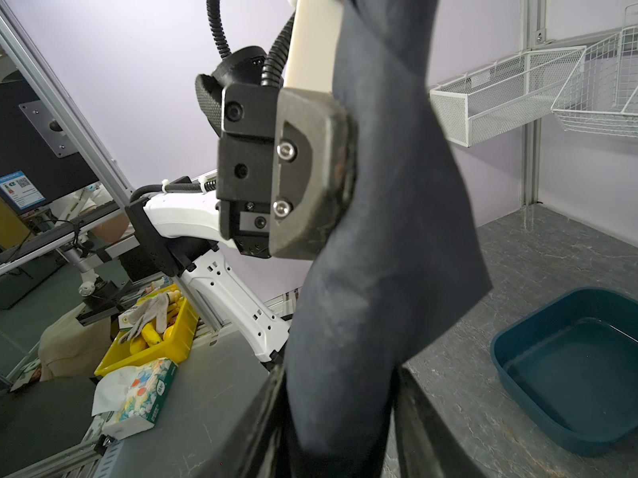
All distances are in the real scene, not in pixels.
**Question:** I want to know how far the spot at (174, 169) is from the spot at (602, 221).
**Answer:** 1.033 metres.

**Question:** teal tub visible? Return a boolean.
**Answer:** True

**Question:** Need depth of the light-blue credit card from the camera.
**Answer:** No light-blue credit card in this image.

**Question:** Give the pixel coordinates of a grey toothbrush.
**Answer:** Not in the image.

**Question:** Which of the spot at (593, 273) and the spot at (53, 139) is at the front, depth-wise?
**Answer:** The spot at (593, 273).

